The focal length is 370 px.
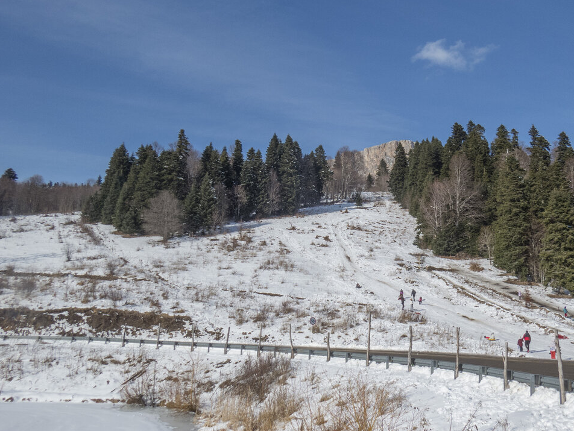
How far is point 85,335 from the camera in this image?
30.3 m

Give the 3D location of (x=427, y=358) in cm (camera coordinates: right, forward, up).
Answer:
(806, 2079, -823)

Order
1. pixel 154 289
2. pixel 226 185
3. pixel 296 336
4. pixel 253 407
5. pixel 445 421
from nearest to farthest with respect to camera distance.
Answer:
pixel 445 421 < pixel 253 407 < pixel 296 336 < pixel 154 289 < pixel 226 185

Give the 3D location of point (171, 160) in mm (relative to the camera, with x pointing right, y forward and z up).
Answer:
(-22093, 73691, 10498)

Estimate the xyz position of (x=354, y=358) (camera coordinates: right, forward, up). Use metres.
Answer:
(3.69, 19.82, -7.82)

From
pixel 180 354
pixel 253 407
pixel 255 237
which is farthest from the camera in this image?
pixel 255 237

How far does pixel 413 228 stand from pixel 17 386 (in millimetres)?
65718

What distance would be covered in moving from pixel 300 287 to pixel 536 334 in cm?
2371

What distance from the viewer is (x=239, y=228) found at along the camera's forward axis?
70.8m

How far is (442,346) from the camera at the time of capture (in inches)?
1039

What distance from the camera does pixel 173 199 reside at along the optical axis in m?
63.5

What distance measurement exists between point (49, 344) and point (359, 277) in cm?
3327

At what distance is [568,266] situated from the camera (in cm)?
3713

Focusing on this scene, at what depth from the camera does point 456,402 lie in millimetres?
11305

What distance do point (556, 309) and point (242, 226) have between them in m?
50.4

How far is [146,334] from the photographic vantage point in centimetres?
3125

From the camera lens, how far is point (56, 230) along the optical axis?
220 ft

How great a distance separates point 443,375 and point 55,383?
21.5 meters

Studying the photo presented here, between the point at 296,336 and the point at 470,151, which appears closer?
the point at 296,336

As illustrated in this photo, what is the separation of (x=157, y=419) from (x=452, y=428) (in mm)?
12993

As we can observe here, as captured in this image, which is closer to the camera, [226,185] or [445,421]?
[445,421]

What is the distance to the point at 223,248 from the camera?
2278 inches

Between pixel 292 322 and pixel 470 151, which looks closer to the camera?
pixel 292 322
